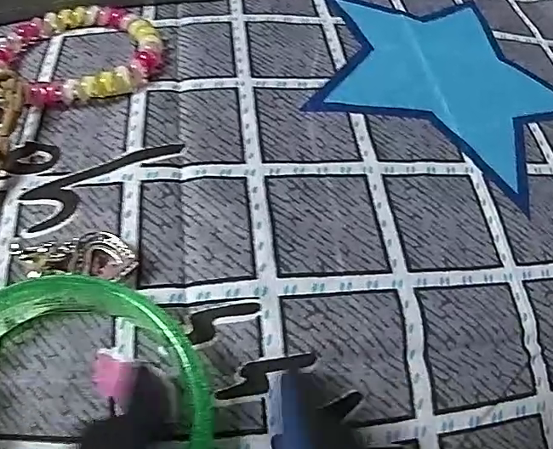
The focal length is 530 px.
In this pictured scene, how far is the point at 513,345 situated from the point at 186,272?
3.85 inches

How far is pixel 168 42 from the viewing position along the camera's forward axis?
0.20 metres

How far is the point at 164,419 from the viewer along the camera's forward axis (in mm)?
119

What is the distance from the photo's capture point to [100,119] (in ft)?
0.58

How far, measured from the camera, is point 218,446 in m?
0.12

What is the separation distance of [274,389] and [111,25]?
0.17 metres

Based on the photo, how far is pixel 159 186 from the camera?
0.16 meters

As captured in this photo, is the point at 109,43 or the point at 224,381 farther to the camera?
the point at 109,43

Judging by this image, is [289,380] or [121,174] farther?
[121,174]

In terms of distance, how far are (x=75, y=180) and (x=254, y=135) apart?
0.06 metres

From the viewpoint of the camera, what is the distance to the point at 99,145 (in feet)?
0.55

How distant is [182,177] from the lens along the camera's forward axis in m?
0.16

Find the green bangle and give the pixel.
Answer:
(182,349)

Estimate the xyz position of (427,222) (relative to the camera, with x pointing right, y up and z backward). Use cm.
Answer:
(4.9, 0.1, -16.3)

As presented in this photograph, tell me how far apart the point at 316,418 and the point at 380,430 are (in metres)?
0.04

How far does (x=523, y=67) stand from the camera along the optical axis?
22.0cm

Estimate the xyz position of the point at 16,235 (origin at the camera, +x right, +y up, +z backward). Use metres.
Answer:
(-0.079, -0.003, -0.145)

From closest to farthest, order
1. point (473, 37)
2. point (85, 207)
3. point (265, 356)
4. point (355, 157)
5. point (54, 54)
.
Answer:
1. point (265, 356)
2. point (85, 207)
3. point (355, 157)
4. point (54, 54)
5. point (473, 37)
